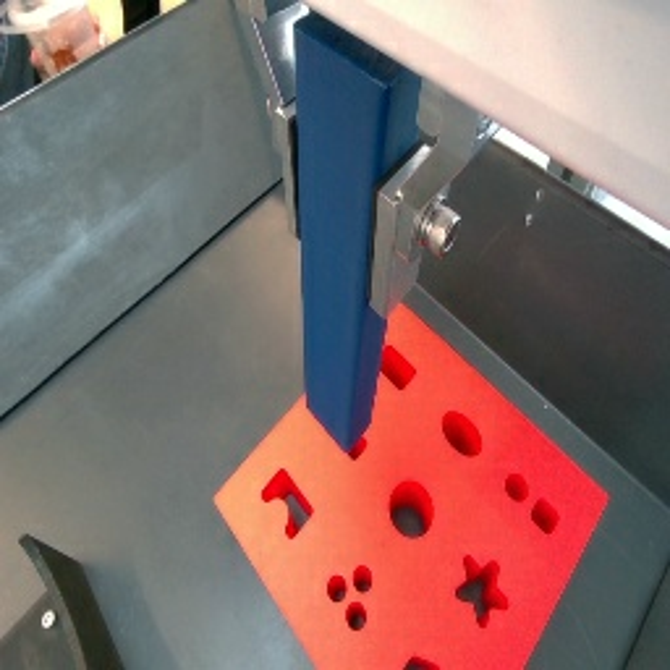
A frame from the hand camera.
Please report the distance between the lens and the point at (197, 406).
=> 435 mm
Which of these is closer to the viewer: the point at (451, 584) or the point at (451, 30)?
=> The point at (451, 30)
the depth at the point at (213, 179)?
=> 540 mm
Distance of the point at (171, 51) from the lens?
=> 517 mm
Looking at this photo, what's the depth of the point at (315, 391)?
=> 199 mm
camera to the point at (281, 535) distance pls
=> 324 mm
